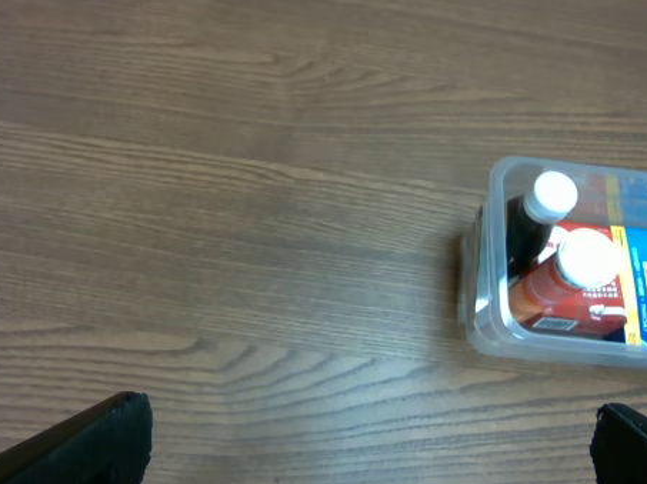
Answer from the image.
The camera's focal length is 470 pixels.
For my lab report, what is the width of the bottle cap @ (x=550, y=199)? (Unit: inches) Digits only. 1.3
The container @ (x=627, y=197) is how far from the camera? (Unit: inches) Digits only. 13.9
